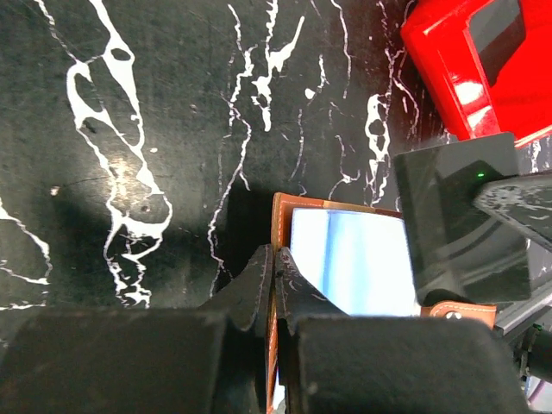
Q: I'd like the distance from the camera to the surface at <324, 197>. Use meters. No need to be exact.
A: 0.20
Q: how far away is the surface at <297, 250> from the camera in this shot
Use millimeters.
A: 156
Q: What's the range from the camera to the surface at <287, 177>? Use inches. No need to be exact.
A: 7
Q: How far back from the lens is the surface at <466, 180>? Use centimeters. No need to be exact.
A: 16
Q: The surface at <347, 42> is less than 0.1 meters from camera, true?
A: no
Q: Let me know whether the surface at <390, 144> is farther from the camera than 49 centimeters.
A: no
